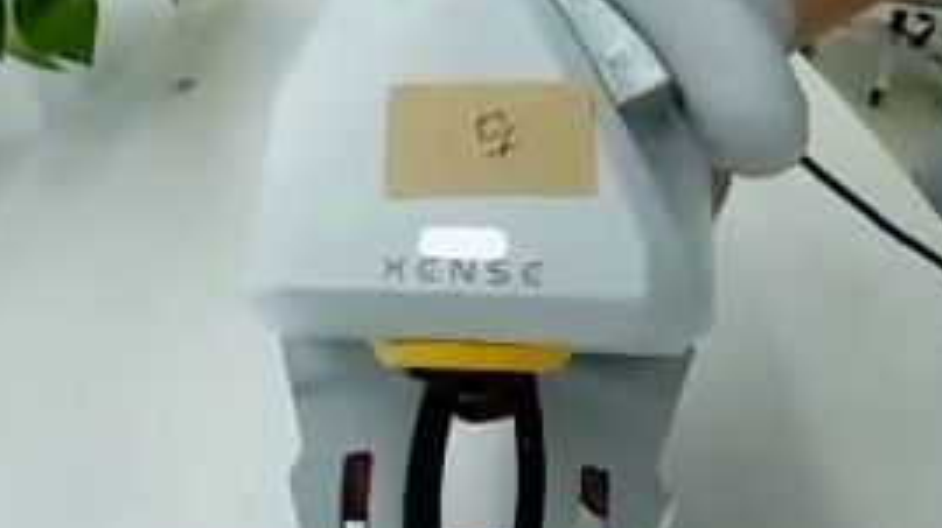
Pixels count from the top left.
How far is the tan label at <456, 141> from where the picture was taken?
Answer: It's roughly 8.7 cm from the lens.
